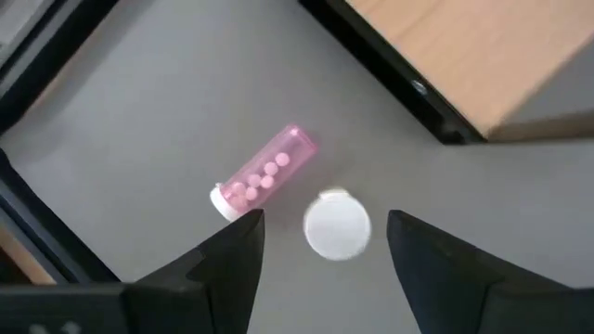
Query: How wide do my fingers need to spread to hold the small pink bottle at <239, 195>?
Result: Probably around 2.2 cm.
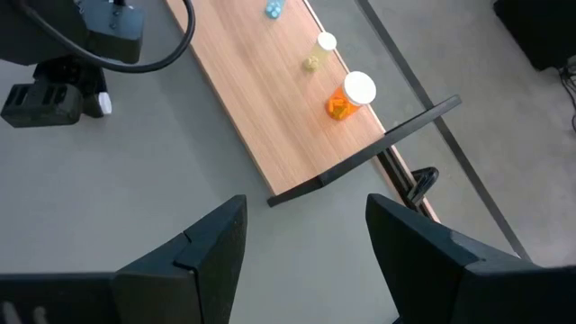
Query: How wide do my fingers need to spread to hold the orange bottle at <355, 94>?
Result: Probably around 3.6 cm.
